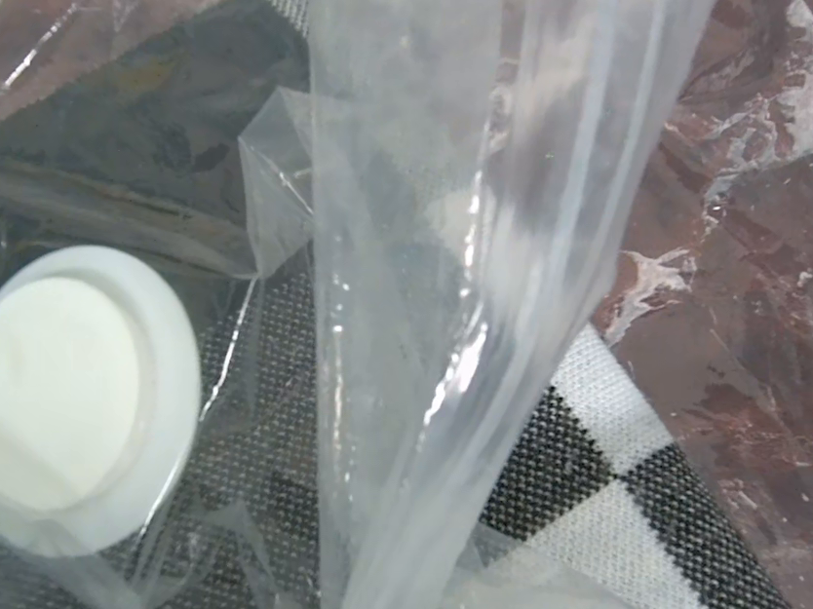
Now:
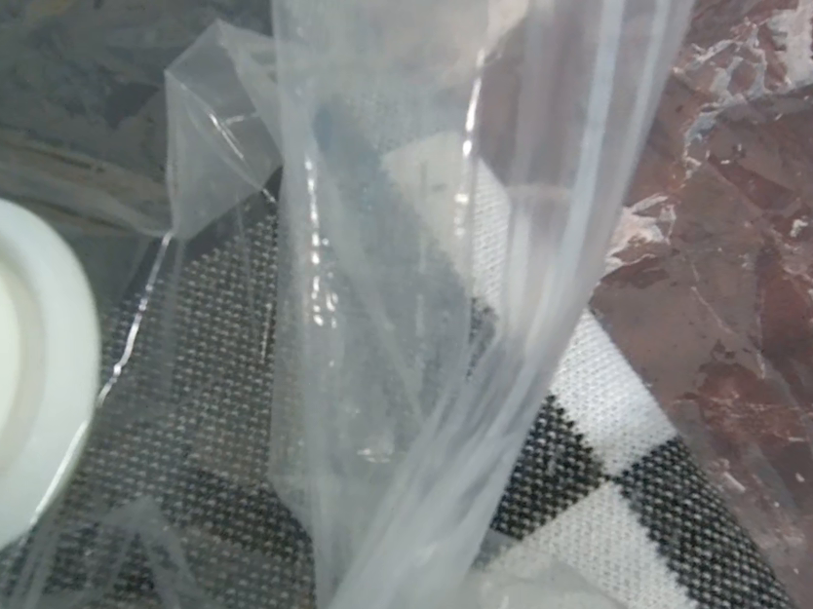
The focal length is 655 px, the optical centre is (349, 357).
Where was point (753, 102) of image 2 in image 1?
[764, 168]
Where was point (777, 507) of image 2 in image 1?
[785, 522]
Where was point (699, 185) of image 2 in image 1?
[717, 240]
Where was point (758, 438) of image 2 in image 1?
[769, 463]
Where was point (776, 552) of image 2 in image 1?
[783, 562]
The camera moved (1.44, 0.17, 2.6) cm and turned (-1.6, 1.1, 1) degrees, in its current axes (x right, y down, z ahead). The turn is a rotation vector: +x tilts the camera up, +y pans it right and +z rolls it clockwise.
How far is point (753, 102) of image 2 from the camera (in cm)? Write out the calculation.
In image 1: (764, 168)
Lens distortion: small, but non-square pixels can throw off triangulation
Estimated depth ≈ 17.4 cm
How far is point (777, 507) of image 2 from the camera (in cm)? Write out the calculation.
In image 1: (785, 522)
Lens distortion: small, but non-square pixels can throw off triangulation
Estimated depth ≈ 14.7 cm
